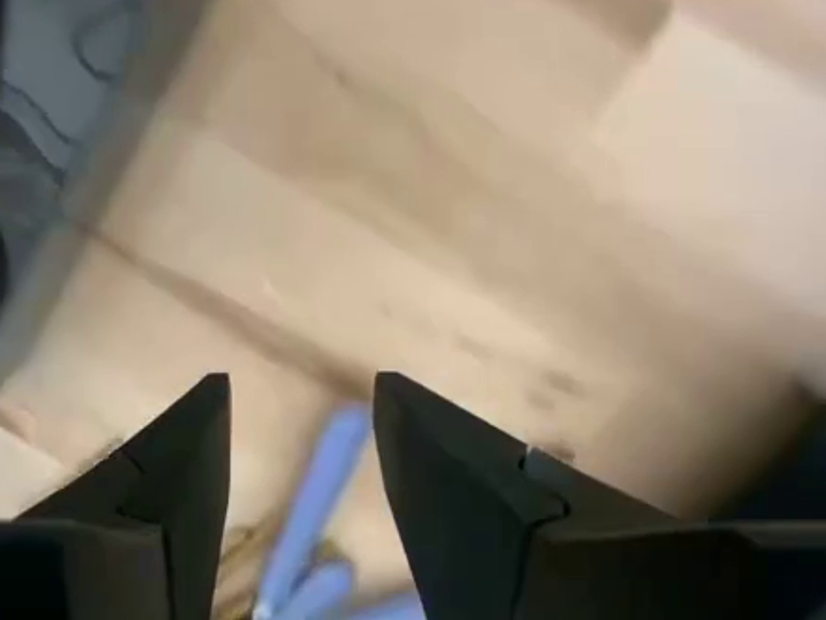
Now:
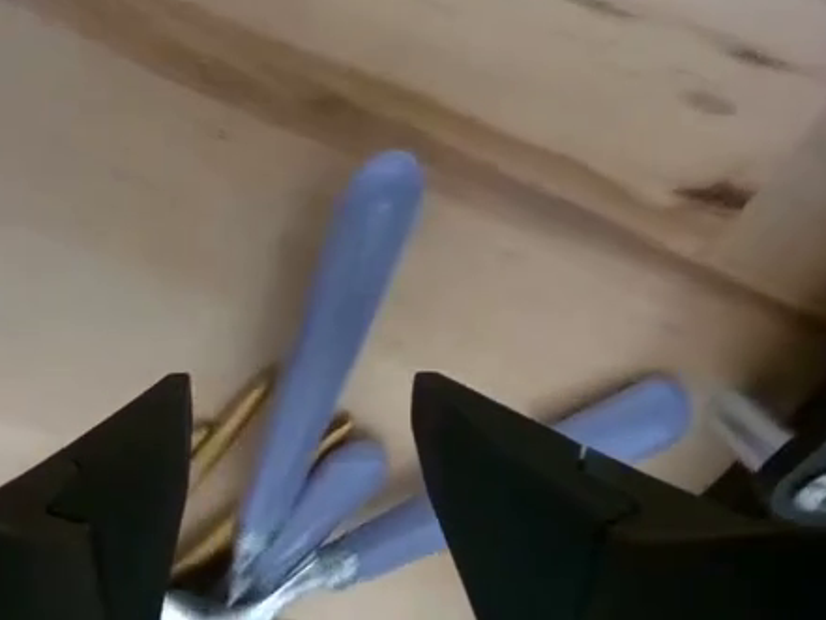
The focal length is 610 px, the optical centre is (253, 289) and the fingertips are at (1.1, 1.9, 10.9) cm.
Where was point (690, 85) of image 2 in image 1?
[526, 393]
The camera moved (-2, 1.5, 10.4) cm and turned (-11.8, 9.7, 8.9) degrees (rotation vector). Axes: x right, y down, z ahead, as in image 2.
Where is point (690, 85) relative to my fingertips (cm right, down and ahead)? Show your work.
Match in image 1: (526, 393)
Lens distortion: small
With the camera's turn undone = (526, 393) rotated by (11.8, -9.7, -8.9) degrees = (411, 231)
Shift in x = 411 - 690 = -279 px
Pixels from centre = 411 - 253 = 158 px
Depth = (focal length · move right - pixels from centre · move ahead) / shift = (610 · (-2) - 158 · 10.4) / (-279) = (-1220 - 1643.2) / (-279) = -2863.2 / (-279) = 10.3 cm
Right of the camera = (x - centre x) · depth / focal length = (690 - 253) · 10.3 / 610 = 7.4 cm
Down from the camera = (y - centre y) · depth / focal length = (85 - 289) · 10.3 / 610 = -3.4 cm
Offset = (right, down, depth) - fingertips = (7.4, -3.4, 10.3) - (1.1, 1.9, 10.9) = (6.3, -5.3, -0.6) cm
Between the fingers? no
